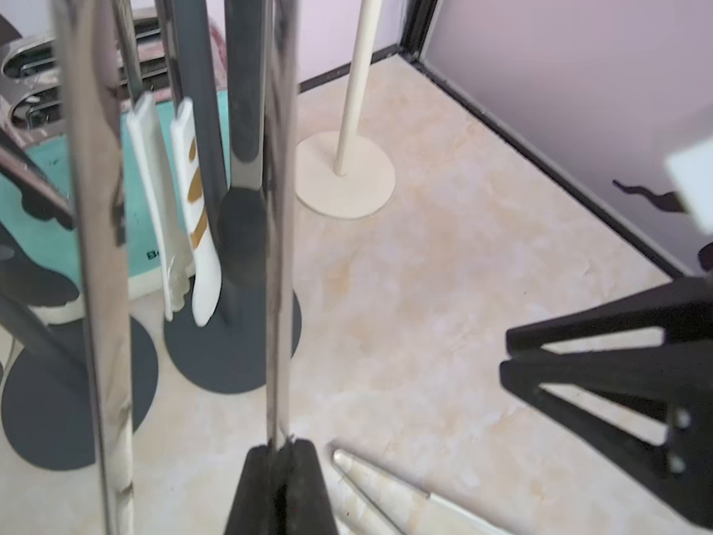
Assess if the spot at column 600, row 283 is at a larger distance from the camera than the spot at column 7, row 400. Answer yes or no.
yes
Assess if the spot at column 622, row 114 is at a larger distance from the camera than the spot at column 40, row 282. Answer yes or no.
yes
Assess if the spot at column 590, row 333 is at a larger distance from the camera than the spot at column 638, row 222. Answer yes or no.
no
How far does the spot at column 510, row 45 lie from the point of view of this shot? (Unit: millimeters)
650
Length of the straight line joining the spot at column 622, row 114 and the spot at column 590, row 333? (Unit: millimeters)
485
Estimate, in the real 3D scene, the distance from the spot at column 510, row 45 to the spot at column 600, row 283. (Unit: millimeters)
341
